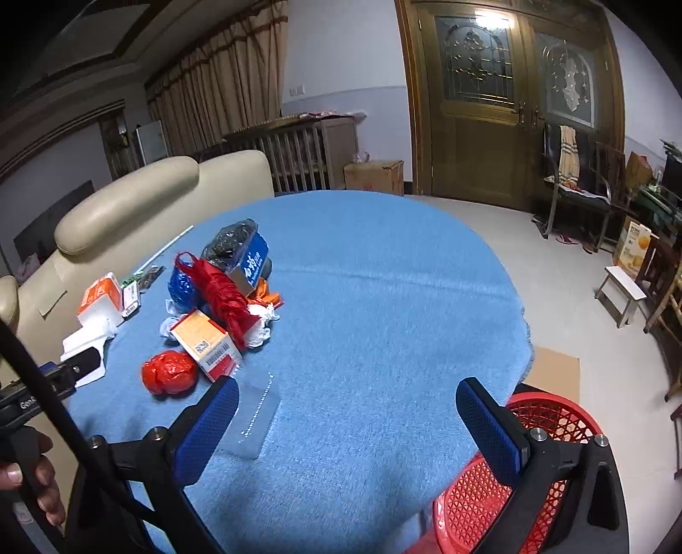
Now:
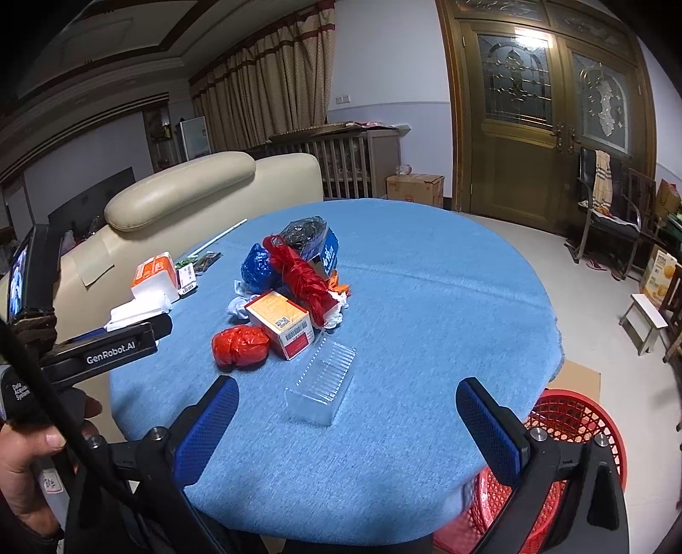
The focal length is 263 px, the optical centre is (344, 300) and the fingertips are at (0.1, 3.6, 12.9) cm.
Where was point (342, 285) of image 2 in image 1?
[273, 294]
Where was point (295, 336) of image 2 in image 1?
[217, 359]
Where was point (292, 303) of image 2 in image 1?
[213, 323]
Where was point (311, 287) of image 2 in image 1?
[227, 305]
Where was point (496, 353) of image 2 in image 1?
[448, 361]
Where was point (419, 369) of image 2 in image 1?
[354, 388]
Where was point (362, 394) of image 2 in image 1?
[290, 421]
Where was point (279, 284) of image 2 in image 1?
[203, 301]
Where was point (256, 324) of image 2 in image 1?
[181, 348]
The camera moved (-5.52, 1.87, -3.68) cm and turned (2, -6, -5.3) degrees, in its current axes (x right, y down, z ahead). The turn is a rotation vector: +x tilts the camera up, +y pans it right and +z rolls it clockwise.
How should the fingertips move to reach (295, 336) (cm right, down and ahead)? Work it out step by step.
In image 1: (217, 359)
Lens distortion: too large to triangulate
Depth ≈ 29.3 cm
Right of the camera = (x − centre x) × depth ÷ focal length = (295 − 344) × 29.3 ÷ 263 = -5.5 cm
Down from the camera = (y − centre y) × depth ÷ focal length = (336 − 300) × 29.3 ÷ 263 = 4.0 cm
From the fingertips = (right, down, depth) − fingertips = (-5.5, 4.0, 29.3) − (0.1, 3.6, 12.9) = (-5.6, 0.4, 16.4) cm
Between the fingers? no
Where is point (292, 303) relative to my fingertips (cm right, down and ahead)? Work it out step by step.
In image 1: (213, 323)
Lens distortion: too large to triangulate
Depth ≈ 31.6 cm
Right of the camera = (x − centre x) × depth ÷ focal length = (292 − 344) × 31.6 ÷ 263 = -6.2 cm
Down from the camera = (y − centre y) × depth ÷ focal length = (303 − 300) × 31.6 ÷ 263 = 0.4 cm
From the fingertips = (right, down, depth) − fingertips = (-6.2, 0.4, 31.6) − (0.1, 3.6, 12.9) = (-6.3, -3.2, 18.7) cm
Between the fingers? no
